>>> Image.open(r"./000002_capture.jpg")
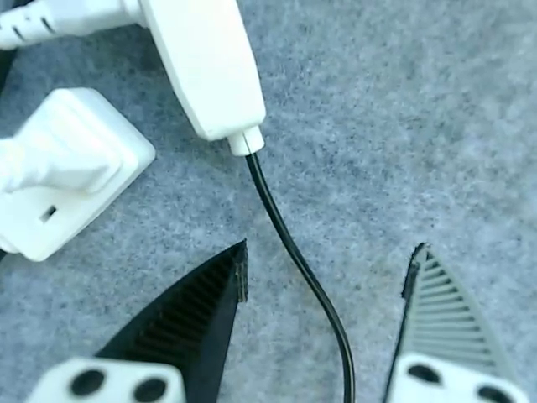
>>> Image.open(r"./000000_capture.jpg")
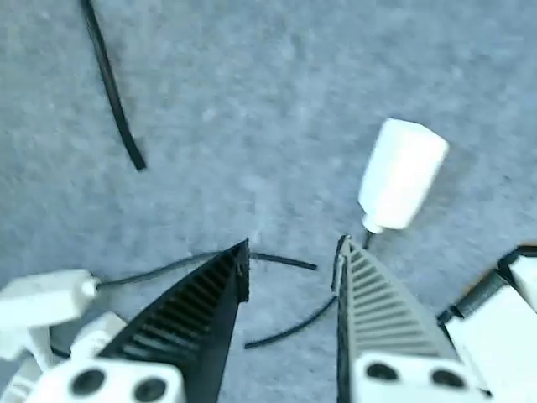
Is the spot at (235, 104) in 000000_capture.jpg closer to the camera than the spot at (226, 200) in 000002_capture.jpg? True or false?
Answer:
False.
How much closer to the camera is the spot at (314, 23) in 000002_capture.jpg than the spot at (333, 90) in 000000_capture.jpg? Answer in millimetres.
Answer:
65 mm.
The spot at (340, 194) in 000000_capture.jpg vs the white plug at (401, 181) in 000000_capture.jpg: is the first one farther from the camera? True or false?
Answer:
True.
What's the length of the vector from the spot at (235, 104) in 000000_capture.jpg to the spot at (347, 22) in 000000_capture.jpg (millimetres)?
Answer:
~61 mm.
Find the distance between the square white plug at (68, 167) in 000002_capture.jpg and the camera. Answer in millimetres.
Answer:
~89 mm.
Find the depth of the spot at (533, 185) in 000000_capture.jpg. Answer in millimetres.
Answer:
~203 mm.
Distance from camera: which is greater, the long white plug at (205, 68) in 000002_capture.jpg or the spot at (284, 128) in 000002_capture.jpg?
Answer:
The spot at (284, 128) in 000002_capture.jpg.
